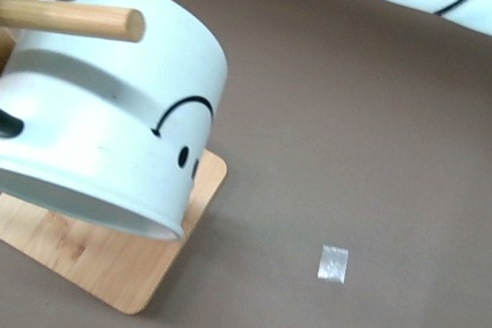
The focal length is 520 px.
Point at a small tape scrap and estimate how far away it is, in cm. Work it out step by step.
Position in the image: (334, 263)
Edge pixels: (329, 281), (337, 246)
Apparent size = sqrt((337 - 329)^2 + (281 - 246)^2) = 36 px
Actual size ≈ 3.3 cm
Depth = focal length * actual size / apparent size = 520 * 3.3 / 36 = 47.7 cm
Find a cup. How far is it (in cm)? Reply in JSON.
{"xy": [91, 120], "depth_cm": 18.6}
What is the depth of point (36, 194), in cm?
23.5
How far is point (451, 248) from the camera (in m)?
0.481
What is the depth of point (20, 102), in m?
0.186
